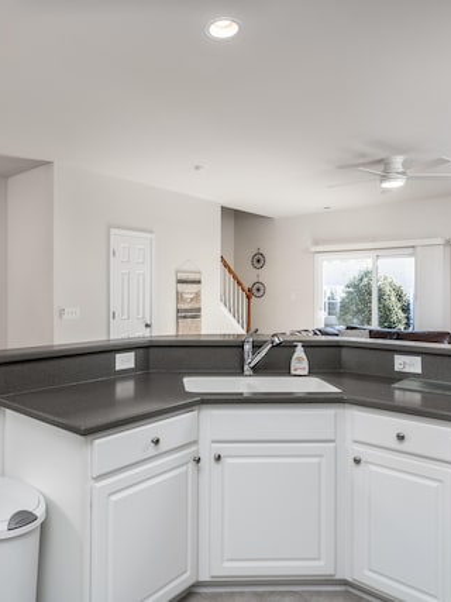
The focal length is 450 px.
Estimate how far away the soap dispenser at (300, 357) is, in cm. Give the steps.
Edges: (299, 342), (299, 376)
True size ≈ 18.6 cm
Apparent size = 376 - 342 = 34 px
Distance = focal length * true size / apparent size = 450 * 18.6 / 34 = 246.2 cm
